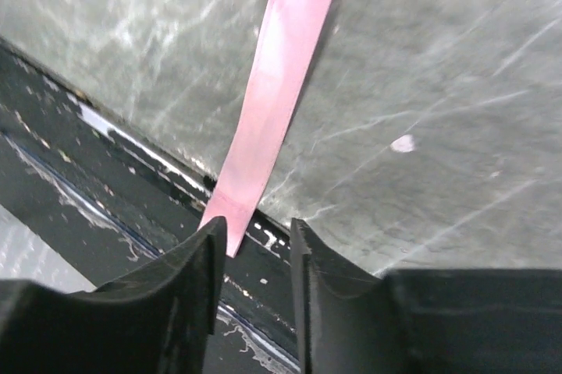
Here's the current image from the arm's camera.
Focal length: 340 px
**Question:** Along the line the hand is pointing, how far ahead of the fingertips does the narrow pink strip at pixel (293, 19) lie, in m?
**Answer:** 0.106 metres

**Question:** is it lined up with the narrow pink strip at pixel (293, 19) within 0.03 metres or not
**Answer:** no

